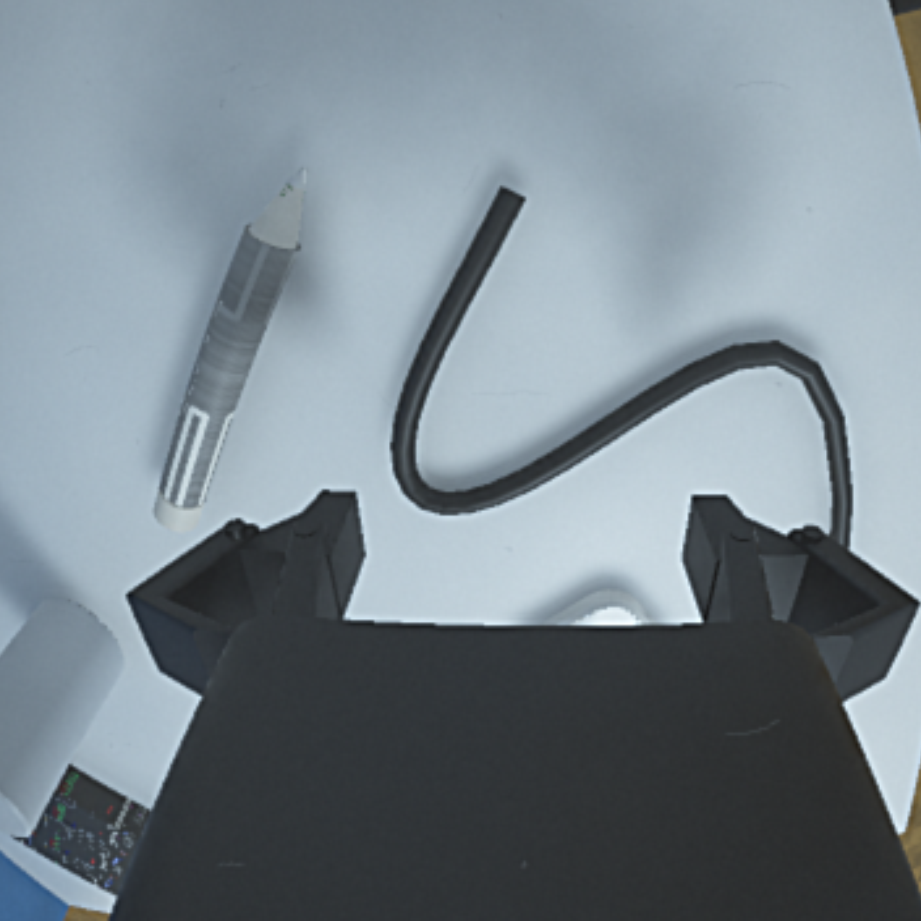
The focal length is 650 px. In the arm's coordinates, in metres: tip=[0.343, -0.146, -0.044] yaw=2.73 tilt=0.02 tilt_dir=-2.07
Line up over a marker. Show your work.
Marker: at (228, 354)
Going straight down, the gripper lands at: (524, 447)
Offset right in the picture ≈ -0.073 m
Offset up in the picture ≈ 0.032 m
Picture right, in the arm's axes = (cos(yaw), sin(yaw)) = (cos(2.73), sin(2.73)) = (-0.916, 0.400)
Picture up, in the arm's axes = (-sin(yaw), cos(yaw)) = (-0.400, -0.916)
Move = offset right · picture right + offset up · picture up = -0.073 · (-0.916, 0.400) + 0.032 · (-0.400, -0.916) = (0.054, -0.059) m
Target = tip + move = (0.343, -0.146) + (0.054, -0.059) = (0.397, -0.205) m
Distance to move = √(0.054² + (-0.059)²) = 0.080 m
Lined up before the move (within 0.02 m)? 0.080 ≥ 0.02, so no
